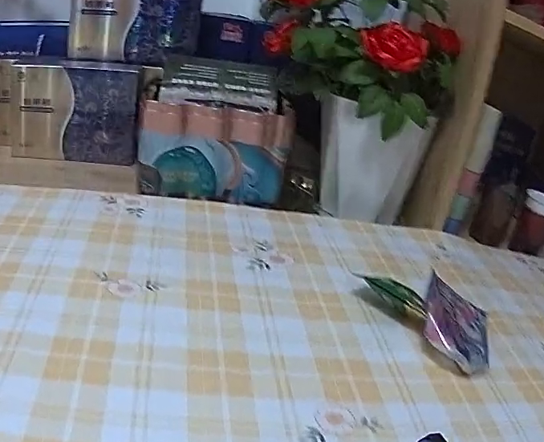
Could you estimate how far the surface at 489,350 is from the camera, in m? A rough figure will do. 0.47 metres
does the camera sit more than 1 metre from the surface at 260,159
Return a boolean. false
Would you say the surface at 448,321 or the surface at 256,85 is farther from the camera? the surface at 256,85
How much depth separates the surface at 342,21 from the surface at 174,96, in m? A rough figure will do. 0.13 metres
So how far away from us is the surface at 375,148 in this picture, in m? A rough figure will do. 0.68 metres
